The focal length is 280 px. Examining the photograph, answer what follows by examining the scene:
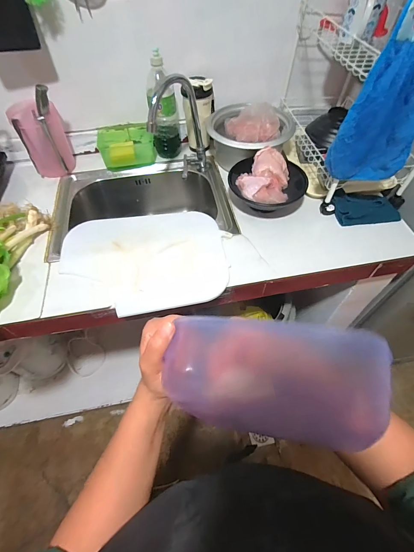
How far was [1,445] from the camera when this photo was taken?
3.849 ft

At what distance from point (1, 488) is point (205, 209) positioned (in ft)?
4.34

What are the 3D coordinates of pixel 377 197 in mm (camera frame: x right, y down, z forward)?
(452, -209, 743)

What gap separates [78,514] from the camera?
0.918 feet

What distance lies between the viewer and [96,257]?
0.65 m

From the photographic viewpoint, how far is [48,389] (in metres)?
1.28

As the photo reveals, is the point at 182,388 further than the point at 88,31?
No

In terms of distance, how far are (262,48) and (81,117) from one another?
0.54m

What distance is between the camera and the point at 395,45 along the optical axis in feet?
1.42

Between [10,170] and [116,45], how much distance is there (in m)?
0.47

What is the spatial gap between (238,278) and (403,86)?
0.45m

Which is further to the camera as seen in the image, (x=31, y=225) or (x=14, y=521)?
(x=14, y=521)

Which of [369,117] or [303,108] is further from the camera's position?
[303,108]

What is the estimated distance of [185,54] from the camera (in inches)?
29.64

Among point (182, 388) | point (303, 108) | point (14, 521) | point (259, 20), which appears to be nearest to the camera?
point (182, 388)

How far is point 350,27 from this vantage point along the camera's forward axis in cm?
61.0

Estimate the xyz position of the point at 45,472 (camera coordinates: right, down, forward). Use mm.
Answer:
(-644, 782, 1122)

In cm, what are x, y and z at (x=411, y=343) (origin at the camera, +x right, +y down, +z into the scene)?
(96.3, 31.8, 132.7)

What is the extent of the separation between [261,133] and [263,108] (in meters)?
0.08

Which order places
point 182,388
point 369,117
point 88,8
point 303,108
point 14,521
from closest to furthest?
point 182,388
point 369,117
point 88,8
point 303,108
point 14,521

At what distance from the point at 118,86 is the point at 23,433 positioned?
1.37 m

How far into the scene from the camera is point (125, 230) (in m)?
0.69

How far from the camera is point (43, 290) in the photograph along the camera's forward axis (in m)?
0.60
